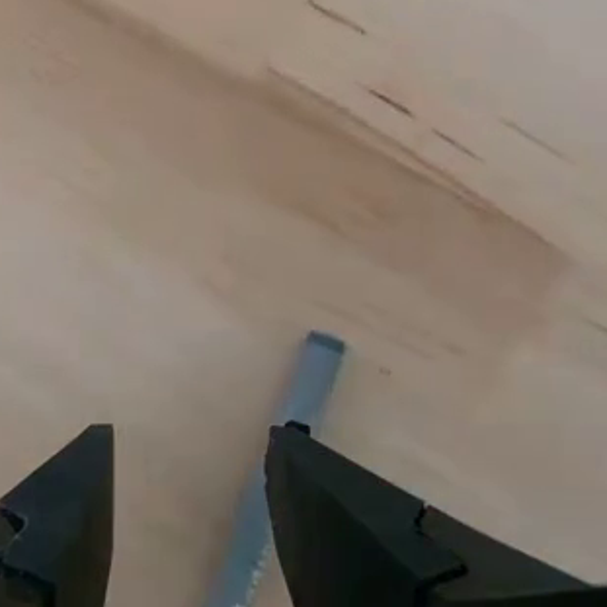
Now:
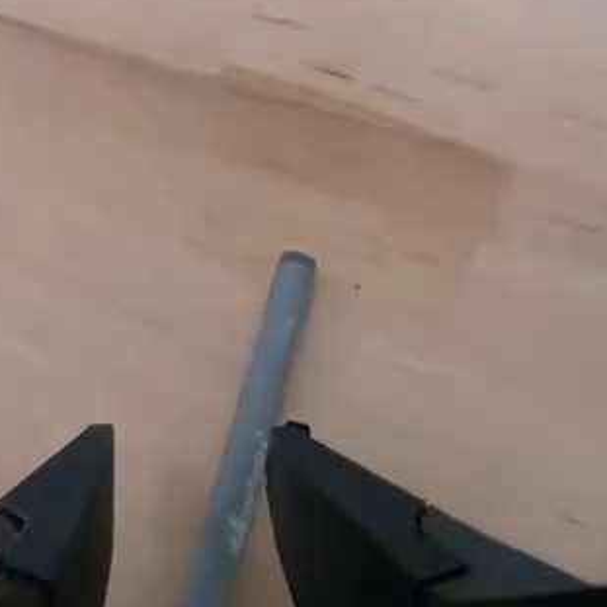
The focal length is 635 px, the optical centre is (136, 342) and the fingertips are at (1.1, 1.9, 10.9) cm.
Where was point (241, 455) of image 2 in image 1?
[247, 541]
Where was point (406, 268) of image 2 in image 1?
[437, 359]
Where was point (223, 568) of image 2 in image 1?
out of view
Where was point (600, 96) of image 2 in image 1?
out of view
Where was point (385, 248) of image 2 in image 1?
[418, 332]
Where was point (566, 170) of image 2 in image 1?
out of view
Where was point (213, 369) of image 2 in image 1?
[226, 436]
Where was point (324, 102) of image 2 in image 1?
[376, 140]
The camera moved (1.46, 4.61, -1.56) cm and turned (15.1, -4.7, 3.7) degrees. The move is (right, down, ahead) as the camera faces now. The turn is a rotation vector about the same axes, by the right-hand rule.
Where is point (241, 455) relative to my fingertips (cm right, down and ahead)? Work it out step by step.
In image 1: (247, 541)
Lens distortion: small
Corrected for the turn = (247, 541) rotated by (-15.1, 4.7, -3.7) degrees = (341, 742)
Disparity in y = 742 - 455 = 287 px
Pixels from centre = 742 - 342 = 400 px
Depth = (focal length * move down - pixels from centre * move ahead) / disparity = (635 * 4.61 - 400 * (-1.56)) / 287 = (2927.35 - (-624)) / 287 = 3551.35 / 287 = 12.4 cm
Right of the camera = (x - centre x) * depth / focal length = (241 - 136) * 12.4 / 635 = 2.1 cm
Down from the camera = (y - centre y) * depth / focal length = (455 - 342) * 12.4 / 635 = 2.2 cm
From the fingertips = (right, down, depth) - fingertips = (2.1, 2.2, 12.4) - (1.1, 1.9, 10.9) = (1.0, 0.3, 1.5) cm
Would the fingertips close on that exact spot? maybe
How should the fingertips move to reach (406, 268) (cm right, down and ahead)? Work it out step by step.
In image 1: (437, 359)
Lens distortion: small
Corrected for the turn = (437, 359) rotated by (-15.1, 4.7, -3.7) degrees = (524, 513)
Disparity in y = 513 - 268 = 245 px
Pixels from centre = 513 - 342 = 171 px
Depth = (focal length * move down - pixels from centre * move ahead) / disparity = (635 * 4.61 - 171 * (-1.56)) / 245 = (2927.35 - (-266.76)) / 245 = 3194.11 / 245 = 13.0 cm
Right of the camera = (x - centre x) * depth / focal length = (406 - 136) * 13.0 / 635 = 5.5 cm
Down from the camera = (y - centre y) * depth / focal length = (268 - 342) * 13.0 / 635 = -1.5 cm
From the fingertips = (right, down, depth) - fingertips = (5.5, -1.5, 13.0) - (1.1, 1.9, 10.9) = (4.4, -3.4, 2.1) cm
Would the fingertips close on that exact spot? no
